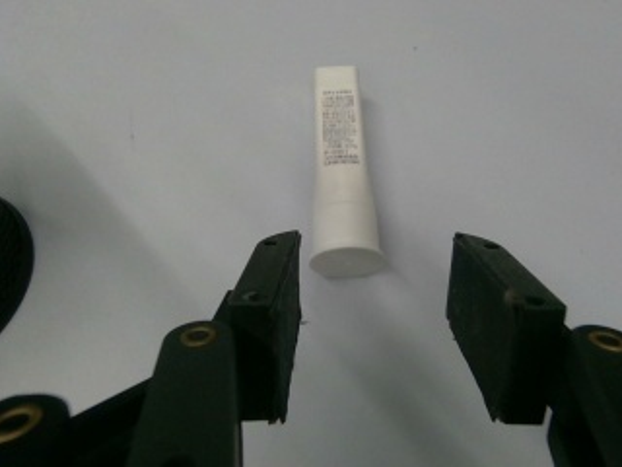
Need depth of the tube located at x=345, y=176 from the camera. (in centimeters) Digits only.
15.4
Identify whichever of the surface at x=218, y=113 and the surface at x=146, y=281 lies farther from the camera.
surface at x=218, y=113
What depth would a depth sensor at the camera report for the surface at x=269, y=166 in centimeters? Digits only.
18.6
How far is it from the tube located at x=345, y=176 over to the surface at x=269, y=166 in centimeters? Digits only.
4.5
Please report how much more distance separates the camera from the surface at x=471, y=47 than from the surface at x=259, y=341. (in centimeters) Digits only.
13.7
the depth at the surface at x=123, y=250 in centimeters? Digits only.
17.3
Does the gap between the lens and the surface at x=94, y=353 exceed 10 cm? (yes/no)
Yes
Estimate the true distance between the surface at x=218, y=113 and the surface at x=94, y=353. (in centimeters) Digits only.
11.4
